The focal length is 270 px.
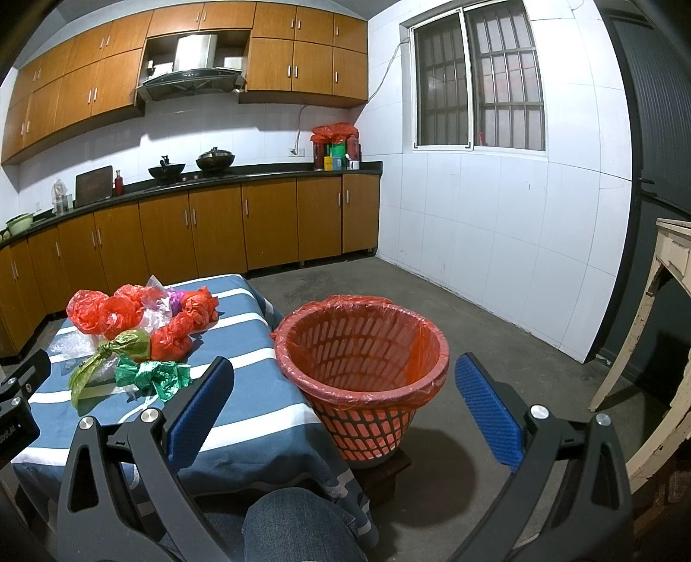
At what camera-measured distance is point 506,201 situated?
124.0 centimetres

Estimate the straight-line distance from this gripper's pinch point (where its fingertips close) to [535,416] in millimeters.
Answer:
91

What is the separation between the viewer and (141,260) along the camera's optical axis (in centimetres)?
145.2

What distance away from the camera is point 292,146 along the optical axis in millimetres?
2233

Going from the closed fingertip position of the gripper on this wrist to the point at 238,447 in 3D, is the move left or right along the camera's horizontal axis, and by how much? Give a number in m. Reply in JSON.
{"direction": "left", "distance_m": 0.119}

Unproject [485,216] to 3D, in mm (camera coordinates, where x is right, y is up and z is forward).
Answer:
(830, 382, 1395)

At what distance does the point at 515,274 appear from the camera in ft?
4.189

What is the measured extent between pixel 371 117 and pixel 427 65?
0.736 m

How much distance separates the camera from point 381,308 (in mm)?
538

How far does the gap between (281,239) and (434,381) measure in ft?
5.850

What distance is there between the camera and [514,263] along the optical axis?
127.6 centimetres

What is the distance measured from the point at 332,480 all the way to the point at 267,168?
7.904 ft

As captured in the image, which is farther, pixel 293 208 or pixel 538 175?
pixel 293 208

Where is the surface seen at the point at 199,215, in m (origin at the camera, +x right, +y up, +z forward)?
(-0.995, 0.450, 1.584)

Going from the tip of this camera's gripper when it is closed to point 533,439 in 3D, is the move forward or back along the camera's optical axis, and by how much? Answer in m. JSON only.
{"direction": "back", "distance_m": 0.077}

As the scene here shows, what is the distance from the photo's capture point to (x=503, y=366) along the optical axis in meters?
1.014

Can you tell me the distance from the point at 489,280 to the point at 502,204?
465 mm

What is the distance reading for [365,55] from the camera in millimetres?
1843

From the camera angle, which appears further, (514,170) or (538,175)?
(514,170)

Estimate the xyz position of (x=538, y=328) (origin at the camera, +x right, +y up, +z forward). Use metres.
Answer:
(1.074, -0.262, 1.179)

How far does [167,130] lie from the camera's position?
1618mm

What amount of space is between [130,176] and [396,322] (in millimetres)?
2397

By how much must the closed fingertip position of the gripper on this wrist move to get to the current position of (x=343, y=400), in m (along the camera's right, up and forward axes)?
(-0.003, -0.109, 0.176)

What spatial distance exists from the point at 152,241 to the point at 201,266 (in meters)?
0.422

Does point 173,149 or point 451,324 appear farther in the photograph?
point 173,149

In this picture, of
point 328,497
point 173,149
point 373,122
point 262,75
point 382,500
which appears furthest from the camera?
point 373,122

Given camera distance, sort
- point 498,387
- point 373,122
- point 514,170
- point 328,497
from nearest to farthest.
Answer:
point 498,387 < point 328,497 < point 514,170 < point 373,122
